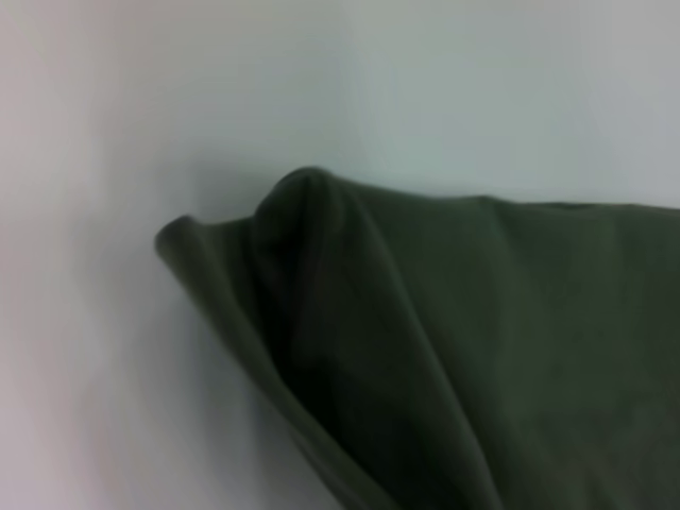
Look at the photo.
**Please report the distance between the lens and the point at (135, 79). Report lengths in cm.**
22.6 centimeters

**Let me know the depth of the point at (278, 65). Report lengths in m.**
0.268 meters

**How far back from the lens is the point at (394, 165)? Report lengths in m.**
0.292 meters

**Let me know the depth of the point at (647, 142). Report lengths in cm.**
45.7 centimeters

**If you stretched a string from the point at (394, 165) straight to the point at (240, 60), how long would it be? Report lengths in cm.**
8.2 centimeters

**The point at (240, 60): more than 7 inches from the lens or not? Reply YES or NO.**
YES

